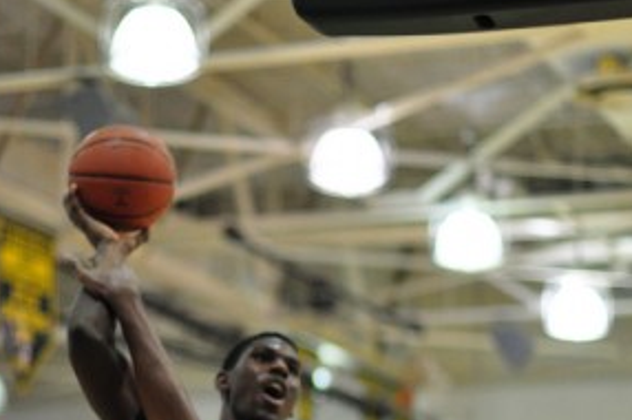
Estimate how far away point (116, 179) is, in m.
4.266
